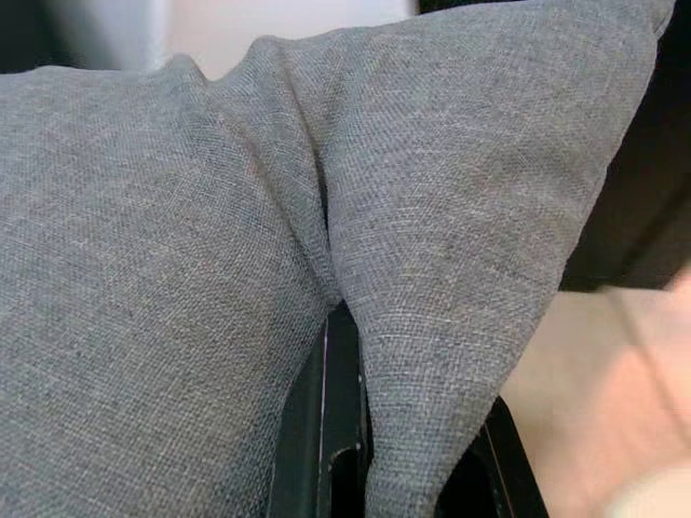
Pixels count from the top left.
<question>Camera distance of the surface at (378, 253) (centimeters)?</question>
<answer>8 cm</answer>
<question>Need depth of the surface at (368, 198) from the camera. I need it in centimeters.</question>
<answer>9 cm</answer>
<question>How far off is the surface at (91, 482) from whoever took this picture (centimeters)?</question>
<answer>7 cm</answer>
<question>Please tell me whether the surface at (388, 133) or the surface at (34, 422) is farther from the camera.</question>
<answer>the surface at (388, 133)</answer>
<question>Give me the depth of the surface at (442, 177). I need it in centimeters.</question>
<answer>9 cm</answer>
